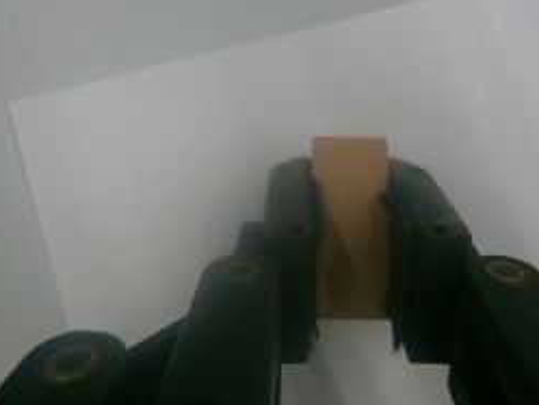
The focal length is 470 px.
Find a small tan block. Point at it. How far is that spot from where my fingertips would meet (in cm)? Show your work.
Where the fingertips would meet: pixel (343, 213), depth ≈ 11.2 cm
Small tan block: pixel (347, 219), depth ≈ 9.0 cm
Ahead = object depth − fingertip depth = 9.0 − 11.2 = -2.2 cm
Right of the fingertips ≈ -0.1 cm
Down from the fingertips ≈ 0.0 cm
Distance = √(ahead² + right² + down²) = √((-2.2)² + (-0.1)² + 0.0²) = 2.2 cm
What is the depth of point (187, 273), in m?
0.106
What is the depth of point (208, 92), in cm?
11.7
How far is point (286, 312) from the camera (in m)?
0.078
